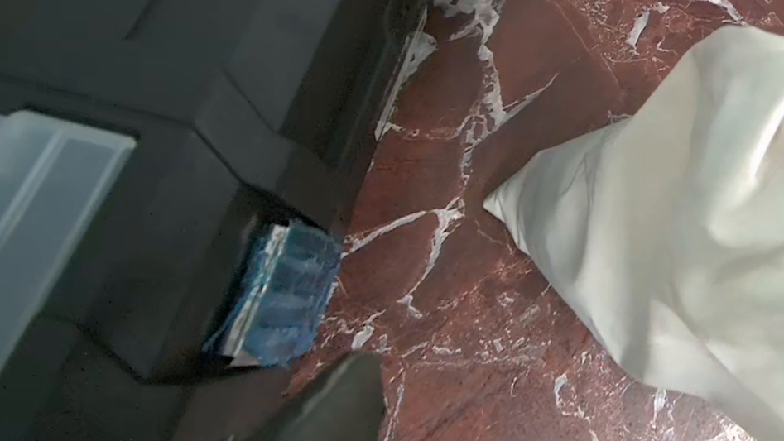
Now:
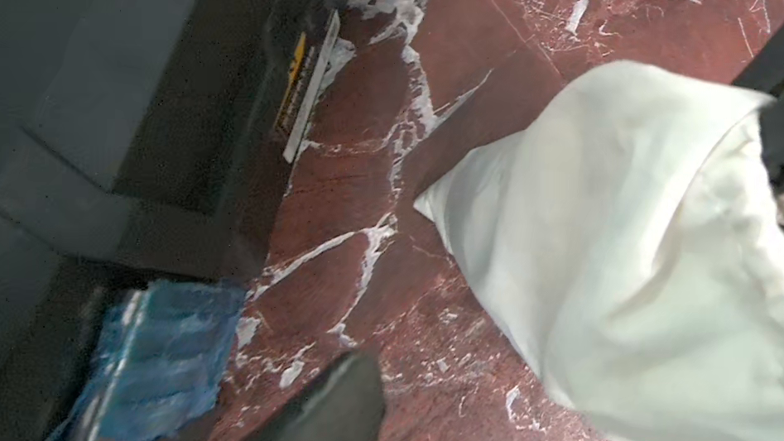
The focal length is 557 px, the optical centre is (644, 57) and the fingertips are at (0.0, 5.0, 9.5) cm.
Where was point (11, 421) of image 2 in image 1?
[188, 319]
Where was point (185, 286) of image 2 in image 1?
[311, 230]
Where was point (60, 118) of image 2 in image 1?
[248, 65]
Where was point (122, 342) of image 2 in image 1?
[266, 269]
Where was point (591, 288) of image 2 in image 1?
[702, 202]
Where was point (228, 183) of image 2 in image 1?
[348, 143]
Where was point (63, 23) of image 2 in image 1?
out of view
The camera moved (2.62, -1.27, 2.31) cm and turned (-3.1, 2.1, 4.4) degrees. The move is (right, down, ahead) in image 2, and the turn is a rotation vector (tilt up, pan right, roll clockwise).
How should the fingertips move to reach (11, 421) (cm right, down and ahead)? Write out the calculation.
Match in image 1: (188, 319)
Lens distortion: small
Corrected for the turn = (188, 319) rotated by (3.1, -2.1, -4.4) degrees = (186, 325)
Disparity in x = 186 - 11 = 175 px
Pixels from centre = 186 - 644 = -458 px
Depth = (focal length * move right - pixels from centre * move ahead) / disparity = (557 * 2.62 - (-458) * 2.31) / 175 = (1459.34 - (-1057.98)) / 175 = 2517.32 / 175 = 14.4 cm
Right of the camera ≈ -16.4 cm
Down from the camera ≈ 8.8 cm
From the fingertips = (right, down, depth) - fingertips = (-16.4, 8.8, 14.4) - (0.0, 5.0, 9.5) = (-16.4, 3.8, 4.9) cm
Would the fingertips close on that exact spot? no
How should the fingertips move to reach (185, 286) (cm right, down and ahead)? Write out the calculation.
Match in image 1: (311, 230)
Lens distortion: small
Corrected for the turn = (311, 230) rotated by (3.1, -2.1, -4.4) degrees = (302, 227)
Disparity in x = 302 - 185 = 117 px
Pixels from centre = 302 - 644 = -342 px
Depth = (focal length * move right - pixels from centre * move ahead) / disparity = (557 * 2.62 - (-342) * 2.31) / 117 = (1459.34 - (-790.02)) / 117 = 2249.36 / 117 = 19.2 cm
Right of the camera ≈ -15.9 cm
Down from the camera ≈ 7.4 cm
From the fingertips = (right, down, depth) - fingertips = (-15.9, 7.4, 19.2) - (0.0, 5.0, 9.5) = (-15.9, 2.4, 9.7) cm
Would the fingertips close on that exact spot? no
